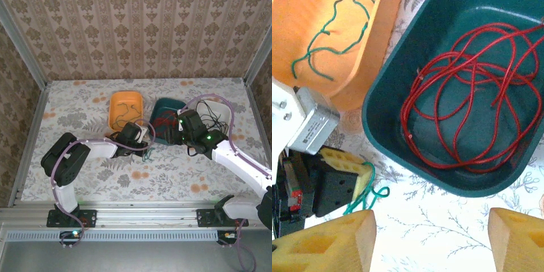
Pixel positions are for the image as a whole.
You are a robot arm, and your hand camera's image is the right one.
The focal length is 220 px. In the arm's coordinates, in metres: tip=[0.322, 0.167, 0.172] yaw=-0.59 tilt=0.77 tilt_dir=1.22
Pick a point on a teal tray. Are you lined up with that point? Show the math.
Teal tray: pixel (389, 130)
Spot straight below the gripper: (462, 210)
Offset right in the image ≈ -0.076 m
Offset up in the image ≈ 0.089 m
Image right, in the arm's axes = (cos(yaw), sin(yaw)) = (cos(-0.59), sin(-0.59)) = (0.831, -0.556)
Image up, in the arm's axes = (-sin(yaw), cos(yaw)) = (0.556, 0.831)
Move = offset right × image right + offset up × image up = -0.076 × (0.831, -0.556) + 0.089 × (0.556, 0.831) = (-0.014, 0.116) m
New position = tip + move = (0.322, 0.167) + (-0.014, 0.116) = (0.308, 0.283) m
Distance to move = √((-0.014)² + 0.116²) = 0.117 m
Lined up (within 0.02 m)? 0.117 ≥ 0.02, so no
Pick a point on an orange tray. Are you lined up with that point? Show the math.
Orange tray: pixel (280, 34)
Spot straight below the gripper: (462, 210)
Offset right in the image ≈ -0.232 m
Offset up in the image ≈ 0.236 m
Image right, in the arm's axes = (cos(yaw), sin(yaw)) = (cos(-0.59), sin(-0.59)) = (0.831, -0.556)
Image up, in the arm's axes = (-sin(yaw), cos(yaw)) = (0.556, 0.831)
Move = offset right × image right + offset up × image up = -0.232 × (0.831, -0.556) + 0.236 × (0.556, 0.831) = (-0.062, 0.325) m
New position = tip + move = (0.322, 0.167) + (-0.062, 0.325) = (0.260, 0.492) m
Distance to move = √((-0.062)² + 0.325²) = 0.331 m
Lined up (within 0.02 m)? 0.331 ≥ 0.02, so no
